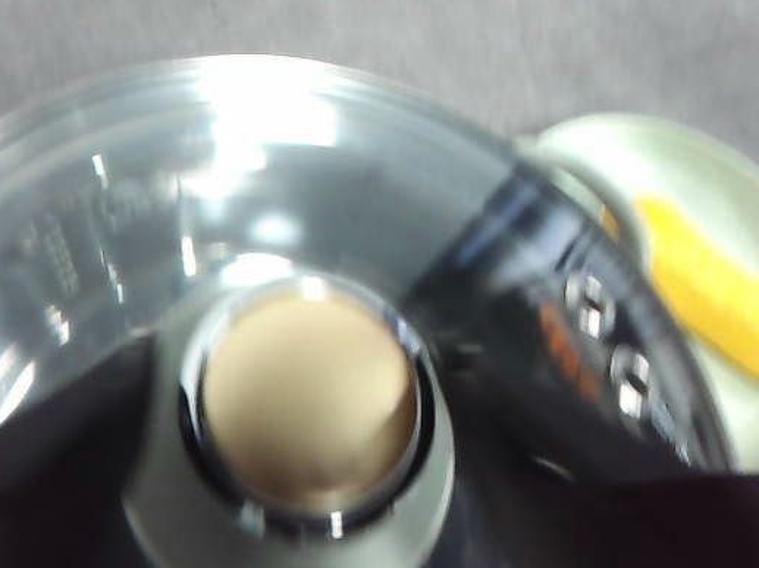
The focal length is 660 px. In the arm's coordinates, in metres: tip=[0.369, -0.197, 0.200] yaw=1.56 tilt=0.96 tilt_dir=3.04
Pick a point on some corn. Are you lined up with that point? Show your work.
Corn: at (708, 289)
Spot straight below the gripper: (299, 351)
Gap right in the image ≈ 0.223 m
Gap up in the image ≈ 0.102 m
Image right, in the arm's axes = (cos(yaw), sin(yaw)) = (cos(1.56), sin(1.56)) = (0.011, 1.000)
Image up, in the arm's axes = (-sin(yaw), cos(yaw)) = (-1.000, 0.011)
Move = gap right × image right + gap up × image up = 0.223 × (0.011, 1.000) + 0.102 × (-1.000, 0.011) = (-0.100, 0.224) m
New position = tip + move = (0.369, -0.197) + (-0.100, 0.224) = (0.269, 0.027) m
Distance to move = √((-0.100)² + 0.224²) = 0.245 m
Lined up (within 0.02 m)? 0.245 ≥ 0.02, so no
